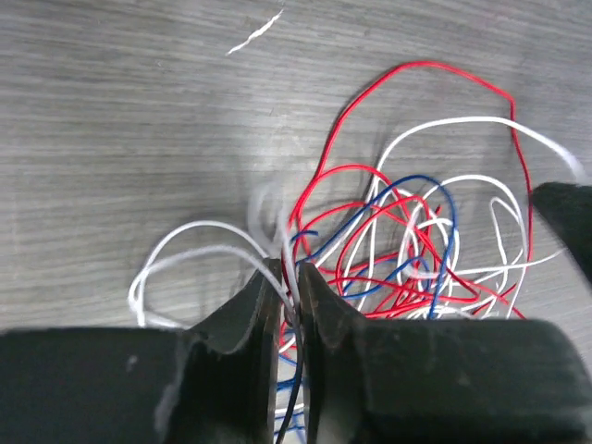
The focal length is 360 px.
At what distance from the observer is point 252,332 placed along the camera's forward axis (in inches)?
2.77

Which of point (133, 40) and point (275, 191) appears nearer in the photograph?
point (133, 40)

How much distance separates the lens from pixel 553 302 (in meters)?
0.299

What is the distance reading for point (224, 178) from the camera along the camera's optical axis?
0.145 m

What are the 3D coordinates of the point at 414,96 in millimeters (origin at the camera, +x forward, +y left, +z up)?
(167, -55, 59)

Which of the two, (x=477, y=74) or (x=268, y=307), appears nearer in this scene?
(x=268, y=307)

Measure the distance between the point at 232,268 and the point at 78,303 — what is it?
61mm

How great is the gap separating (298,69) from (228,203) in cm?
6.0

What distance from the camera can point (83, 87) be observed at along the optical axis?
4.51 inches

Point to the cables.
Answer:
(407,249)

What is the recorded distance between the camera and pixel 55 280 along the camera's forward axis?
133 millimetres

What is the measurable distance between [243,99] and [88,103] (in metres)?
0.052

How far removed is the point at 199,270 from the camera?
6.11 inches

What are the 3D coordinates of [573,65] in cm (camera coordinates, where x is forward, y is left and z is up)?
(20.3, -15.6, 9.0)

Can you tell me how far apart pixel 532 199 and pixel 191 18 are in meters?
0.173

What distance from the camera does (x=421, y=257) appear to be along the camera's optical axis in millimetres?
203

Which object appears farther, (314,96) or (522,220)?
(522,220)

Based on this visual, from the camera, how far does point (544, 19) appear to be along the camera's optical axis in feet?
0.597
